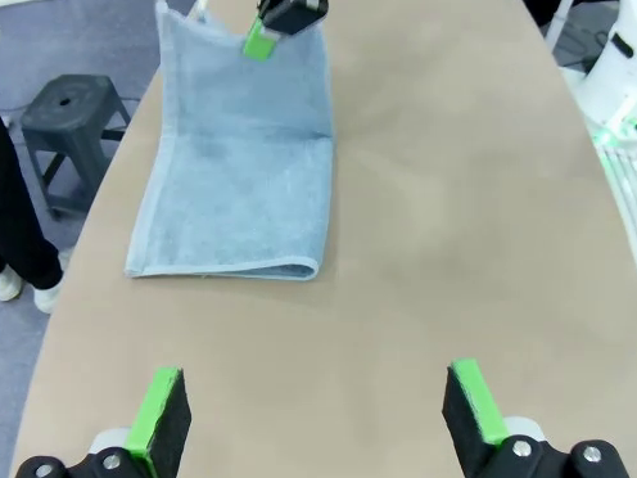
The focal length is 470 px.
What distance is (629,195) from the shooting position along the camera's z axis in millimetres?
698

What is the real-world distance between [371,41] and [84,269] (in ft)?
1.626

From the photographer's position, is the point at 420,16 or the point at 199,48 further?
the point at 420,16

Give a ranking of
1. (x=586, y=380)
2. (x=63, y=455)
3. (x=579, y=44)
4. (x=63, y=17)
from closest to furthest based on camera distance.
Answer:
(x=63, y=455)
(x=586, y=380)
(x=579, y=44)
(x=63, y=17)

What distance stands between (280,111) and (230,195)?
0.105m

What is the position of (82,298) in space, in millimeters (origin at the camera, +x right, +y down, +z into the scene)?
(-216, 54, 387)

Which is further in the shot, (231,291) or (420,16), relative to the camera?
(420,16)

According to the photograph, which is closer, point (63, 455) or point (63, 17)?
point (63, 455)

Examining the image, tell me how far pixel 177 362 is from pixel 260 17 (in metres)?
0.290

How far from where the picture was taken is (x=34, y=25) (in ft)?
7.415

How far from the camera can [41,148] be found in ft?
4.057

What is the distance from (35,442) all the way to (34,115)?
121.4cm

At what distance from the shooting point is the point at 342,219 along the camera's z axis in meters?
0.453

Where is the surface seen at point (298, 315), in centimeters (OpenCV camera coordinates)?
(-1.7, 6.5, 39.3)

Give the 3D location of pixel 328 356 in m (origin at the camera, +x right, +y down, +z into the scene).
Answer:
(0.008, 0.096, 0.374)

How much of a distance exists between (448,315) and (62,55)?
8.008 feet

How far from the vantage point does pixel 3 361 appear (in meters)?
1.194

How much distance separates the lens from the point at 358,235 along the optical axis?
443 millimetres

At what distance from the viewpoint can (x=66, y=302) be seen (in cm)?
38.3

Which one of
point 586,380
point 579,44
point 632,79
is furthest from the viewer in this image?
point 579,44

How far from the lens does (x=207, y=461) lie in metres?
0.318

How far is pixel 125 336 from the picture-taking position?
0.370 metres

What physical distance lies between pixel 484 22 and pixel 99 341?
744 millimetres
